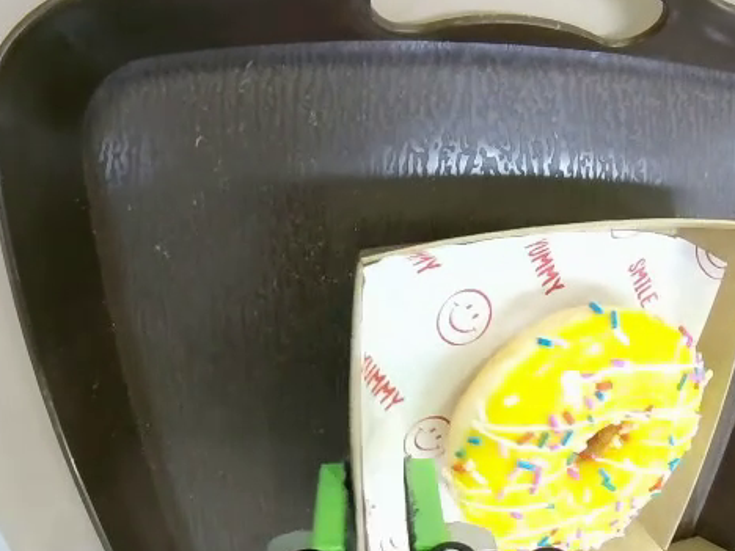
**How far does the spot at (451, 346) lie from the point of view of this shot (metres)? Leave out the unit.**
0.151

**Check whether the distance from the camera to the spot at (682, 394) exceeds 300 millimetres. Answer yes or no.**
No

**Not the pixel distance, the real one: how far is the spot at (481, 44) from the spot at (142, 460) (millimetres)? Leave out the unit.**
176

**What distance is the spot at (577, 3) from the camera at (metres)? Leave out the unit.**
0.150

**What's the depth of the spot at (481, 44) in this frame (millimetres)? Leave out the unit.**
152

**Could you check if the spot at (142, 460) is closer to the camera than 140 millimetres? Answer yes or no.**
No

